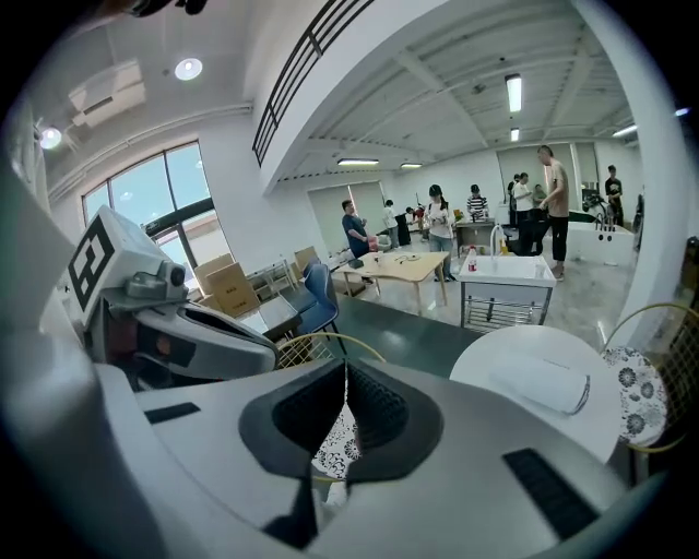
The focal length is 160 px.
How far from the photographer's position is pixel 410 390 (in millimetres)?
63

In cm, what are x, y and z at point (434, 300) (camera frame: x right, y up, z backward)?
(126.1, -34.4, -229.7)

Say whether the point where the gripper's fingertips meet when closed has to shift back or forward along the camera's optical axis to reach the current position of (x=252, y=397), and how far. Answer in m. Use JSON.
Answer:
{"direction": "back", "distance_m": 0.053}

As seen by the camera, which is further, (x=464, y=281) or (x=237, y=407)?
(x=464, y=281)

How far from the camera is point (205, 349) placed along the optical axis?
72 mm

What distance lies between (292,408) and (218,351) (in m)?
0.054

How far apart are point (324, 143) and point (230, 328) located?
3.594 metres

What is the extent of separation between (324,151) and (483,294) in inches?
133.57

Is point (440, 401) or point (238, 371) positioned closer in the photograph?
point (440, 401)

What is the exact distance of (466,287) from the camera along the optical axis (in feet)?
3.615

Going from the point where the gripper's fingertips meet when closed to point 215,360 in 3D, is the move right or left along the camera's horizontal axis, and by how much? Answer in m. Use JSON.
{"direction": "left", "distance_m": 0.070}

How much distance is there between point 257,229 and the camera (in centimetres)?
375.1

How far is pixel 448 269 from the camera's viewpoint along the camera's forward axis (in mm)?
2709

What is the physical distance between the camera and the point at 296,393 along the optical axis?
2.57 inches

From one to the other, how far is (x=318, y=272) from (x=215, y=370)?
4.299ft

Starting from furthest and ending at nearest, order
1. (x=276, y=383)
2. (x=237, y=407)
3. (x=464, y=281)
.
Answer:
(x=464, y=281) → (x=276, y=383) → (x=237, y=407)

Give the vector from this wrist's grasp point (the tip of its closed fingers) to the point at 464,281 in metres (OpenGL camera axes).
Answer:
(0.844, 0.028, -0.955)

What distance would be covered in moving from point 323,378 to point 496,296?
54.24 inches

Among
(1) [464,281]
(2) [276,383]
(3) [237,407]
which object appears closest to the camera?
(3) [237,407]

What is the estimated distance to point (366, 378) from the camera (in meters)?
0.083

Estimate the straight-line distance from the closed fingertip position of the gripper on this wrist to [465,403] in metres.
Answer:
0.079

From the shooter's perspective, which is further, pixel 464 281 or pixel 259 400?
pixel 464 281

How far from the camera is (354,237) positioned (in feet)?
10.988

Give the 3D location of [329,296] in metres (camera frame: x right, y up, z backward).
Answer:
(-0.155, -0.142, -1.239)

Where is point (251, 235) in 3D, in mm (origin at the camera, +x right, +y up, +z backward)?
(-2428, 1056, -3682)

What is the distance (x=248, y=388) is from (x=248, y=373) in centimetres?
3.4

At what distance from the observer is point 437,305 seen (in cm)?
217.7
